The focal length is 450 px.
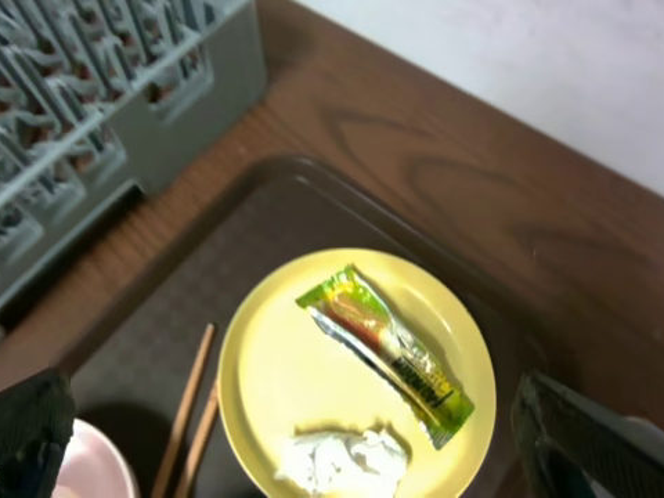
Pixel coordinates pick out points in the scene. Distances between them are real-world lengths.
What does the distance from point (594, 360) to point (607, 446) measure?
308 mm

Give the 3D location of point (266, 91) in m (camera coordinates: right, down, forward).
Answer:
(-0.064, -0.151, 0.427)

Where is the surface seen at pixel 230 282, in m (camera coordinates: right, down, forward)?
(-0.080, 0.026, 0.345)

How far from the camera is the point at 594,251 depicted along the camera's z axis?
14.91 inches

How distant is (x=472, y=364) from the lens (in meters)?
0.317

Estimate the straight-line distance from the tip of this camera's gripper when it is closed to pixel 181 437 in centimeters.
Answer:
23.9

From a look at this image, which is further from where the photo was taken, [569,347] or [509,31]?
[509,31]

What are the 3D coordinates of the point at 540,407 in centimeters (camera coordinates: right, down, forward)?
(4.0, 3.1, 9.2)

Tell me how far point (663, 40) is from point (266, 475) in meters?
0.382

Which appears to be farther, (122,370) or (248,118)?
(248,118)

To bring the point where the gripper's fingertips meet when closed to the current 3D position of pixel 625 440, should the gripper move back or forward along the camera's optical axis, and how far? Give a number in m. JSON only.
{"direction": "back", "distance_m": 0.022}

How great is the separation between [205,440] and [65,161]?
0.682 ft

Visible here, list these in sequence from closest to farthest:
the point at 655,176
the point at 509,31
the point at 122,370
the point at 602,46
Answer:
the point at 122,370 < the point at 602,46 < the point at 509,31 < the point at 655,176

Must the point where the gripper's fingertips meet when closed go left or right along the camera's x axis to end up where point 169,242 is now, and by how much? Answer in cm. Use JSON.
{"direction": "left", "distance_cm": 11.7}

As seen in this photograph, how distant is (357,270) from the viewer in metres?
0.340

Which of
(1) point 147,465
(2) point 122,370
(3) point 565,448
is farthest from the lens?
(2) point 122,370

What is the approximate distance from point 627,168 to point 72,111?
45.5 centimetres

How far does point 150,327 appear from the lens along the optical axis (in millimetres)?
326

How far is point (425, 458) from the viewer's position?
30.1cm

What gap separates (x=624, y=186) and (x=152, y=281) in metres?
0.401

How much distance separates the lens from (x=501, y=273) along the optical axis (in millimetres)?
365

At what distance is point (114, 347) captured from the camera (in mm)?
318

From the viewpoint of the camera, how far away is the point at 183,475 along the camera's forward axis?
0.286m

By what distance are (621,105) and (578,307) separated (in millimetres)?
158

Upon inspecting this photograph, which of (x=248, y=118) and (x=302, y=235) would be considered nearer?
(x=302, y=235)

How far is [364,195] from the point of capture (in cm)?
37.5

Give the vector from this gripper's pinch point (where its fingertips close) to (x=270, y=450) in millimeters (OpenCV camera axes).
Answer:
(-32, 99, 199)
